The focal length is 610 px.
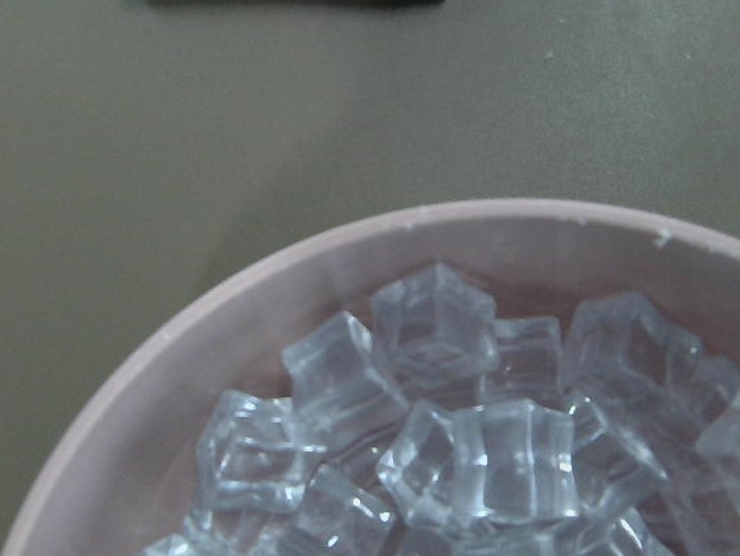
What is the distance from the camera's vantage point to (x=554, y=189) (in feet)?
0.690

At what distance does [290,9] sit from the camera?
227mm

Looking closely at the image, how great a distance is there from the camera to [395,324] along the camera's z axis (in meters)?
0.147

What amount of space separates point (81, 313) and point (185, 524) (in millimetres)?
104

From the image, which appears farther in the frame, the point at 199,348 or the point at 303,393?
the point at 303,393

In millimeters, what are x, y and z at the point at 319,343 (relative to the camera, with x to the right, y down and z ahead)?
(-12, 16, 150)

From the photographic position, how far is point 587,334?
145 millimetres

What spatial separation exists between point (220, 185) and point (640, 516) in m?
0.168

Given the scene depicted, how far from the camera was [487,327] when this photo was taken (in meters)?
0.148

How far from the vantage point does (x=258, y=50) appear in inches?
8.93

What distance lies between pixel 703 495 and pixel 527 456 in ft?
0.137

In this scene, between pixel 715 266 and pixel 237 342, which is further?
pixel 237 342

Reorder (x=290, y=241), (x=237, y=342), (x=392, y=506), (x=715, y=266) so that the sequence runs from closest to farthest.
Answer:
(x=715, y=266), (x=237, y=342), (x=392, y=506), (x=290, y=241)

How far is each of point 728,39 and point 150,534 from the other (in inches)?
9.38

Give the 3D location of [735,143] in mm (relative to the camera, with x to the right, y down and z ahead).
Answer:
(124, -46, 206)

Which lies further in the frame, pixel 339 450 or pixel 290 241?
pixel 290 241

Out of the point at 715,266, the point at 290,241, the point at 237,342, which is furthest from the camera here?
the point at 290,241

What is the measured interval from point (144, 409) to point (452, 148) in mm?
138

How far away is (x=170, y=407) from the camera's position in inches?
5.22

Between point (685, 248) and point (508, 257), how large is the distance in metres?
0.033

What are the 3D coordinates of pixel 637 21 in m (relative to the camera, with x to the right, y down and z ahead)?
(0.095, -0.091, 0.214)

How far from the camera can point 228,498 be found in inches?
5.95

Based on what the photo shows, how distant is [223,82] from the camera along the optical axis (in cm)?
22.7
